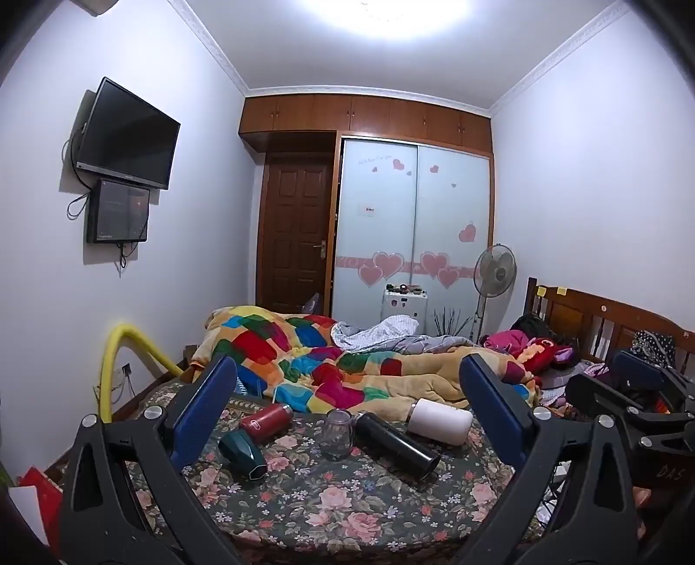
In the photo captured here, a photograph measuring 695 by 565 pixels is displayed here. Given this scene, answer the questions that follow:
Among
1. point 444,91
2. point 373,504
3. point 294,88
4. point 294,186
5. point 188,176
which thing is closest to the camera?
point 373,504

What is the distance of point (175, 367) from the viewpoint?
1.41 m

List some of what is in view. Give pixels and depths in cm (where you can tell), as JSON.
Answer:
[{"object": "patchwork blanket", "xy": [330, 360], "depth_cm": 103.8}, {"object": "clear glass cup", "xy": [336, 434]}, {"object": "black tumbler", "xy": [397, 444], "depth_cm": 44.0}, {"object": "dark green cup", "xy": [243, 454], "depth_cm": 37.6}, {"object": "white cup", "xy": [439, 421], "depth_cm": 48.8}, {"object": "yellow padded rail", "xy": [107, 373]}]

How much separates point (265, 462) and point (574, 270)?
69.70 inches

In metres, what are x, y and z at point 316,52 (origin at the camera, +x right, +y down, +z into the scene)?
(-0.259, -1.858, 1.577)

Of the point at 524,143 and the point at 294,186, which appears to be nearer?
the point at 524,143

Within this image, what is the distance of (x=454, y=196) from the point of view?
233.2 centimetres

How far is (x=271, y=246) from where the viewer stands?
3061mm

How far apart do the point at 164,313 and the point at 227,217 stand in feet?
4.06

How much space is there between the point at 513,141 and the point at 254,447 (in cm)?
269.9

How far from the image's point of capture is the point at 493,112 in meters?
2.07

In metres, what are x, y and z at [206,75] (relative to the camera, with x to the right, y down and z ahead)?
(-1.111, -1.606, 1.404)

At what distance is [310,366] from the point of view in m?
1.03

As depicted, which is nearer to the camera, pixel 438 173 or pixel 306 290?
pixel 438 173

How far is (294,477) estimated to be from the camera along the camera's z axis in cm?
39.5

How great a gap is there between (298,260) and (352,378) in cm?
228.1

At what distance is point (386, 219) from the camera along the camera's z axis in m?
2.40

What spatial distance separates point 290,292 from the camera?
3122 mm
